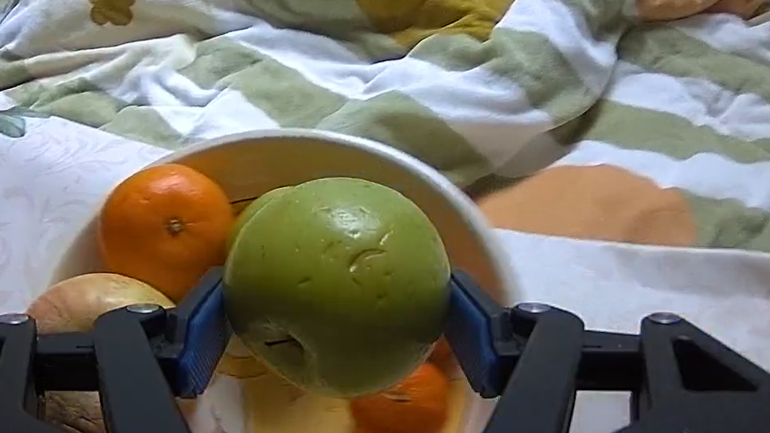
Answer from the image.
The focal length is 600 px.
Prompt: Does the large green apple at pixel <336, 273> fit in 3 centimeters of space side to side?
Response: No.

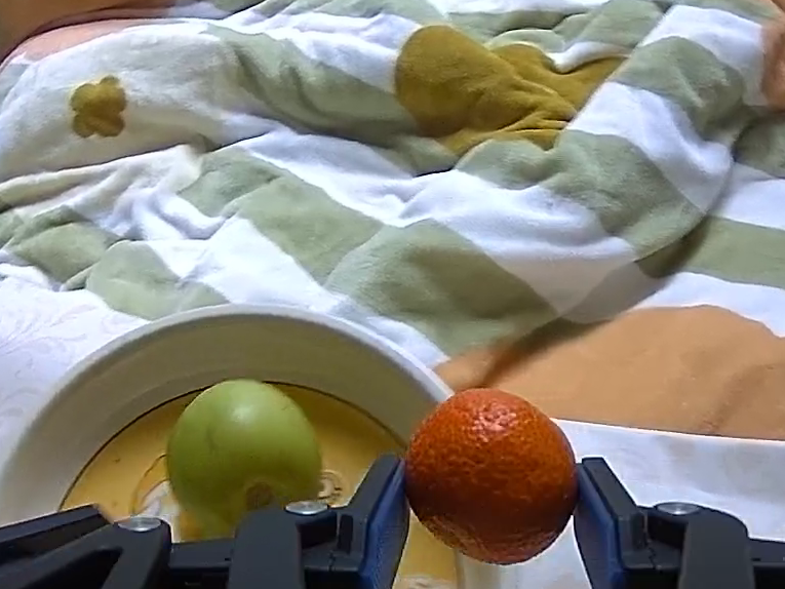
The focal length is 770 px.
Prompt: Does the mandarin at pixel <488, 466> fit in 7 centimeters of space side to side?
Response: Yes.

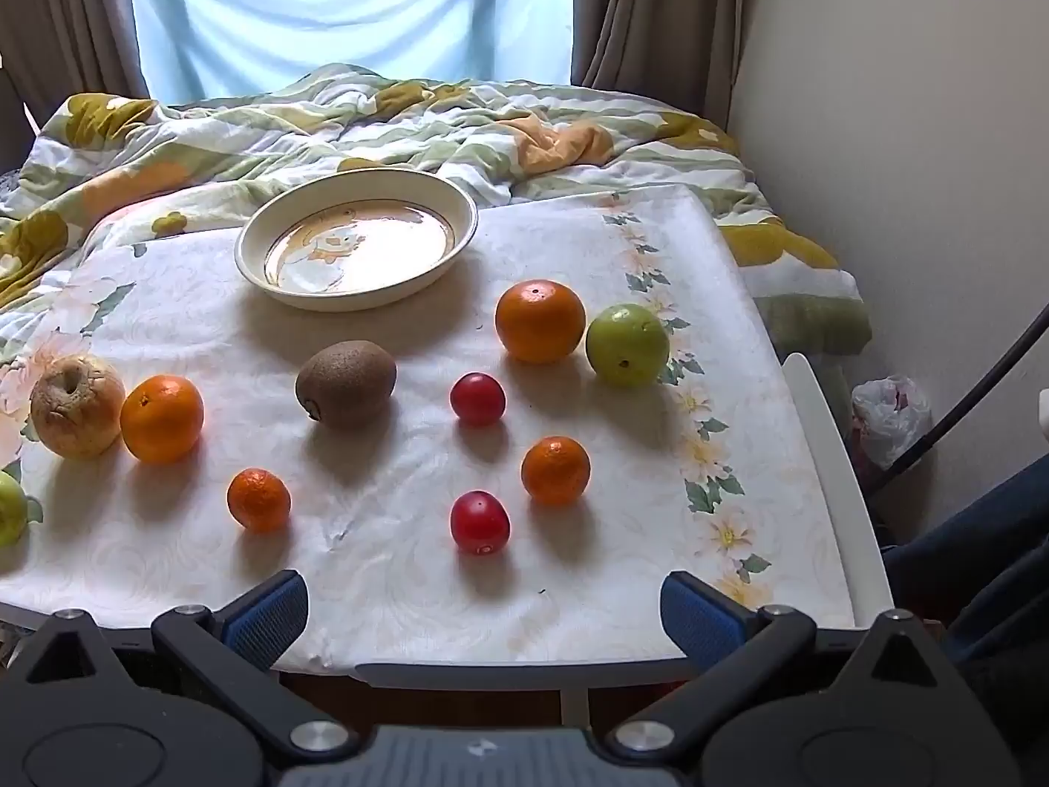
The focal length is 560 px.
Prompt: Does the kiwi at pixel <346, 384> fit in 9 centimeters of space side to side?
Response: Yes.

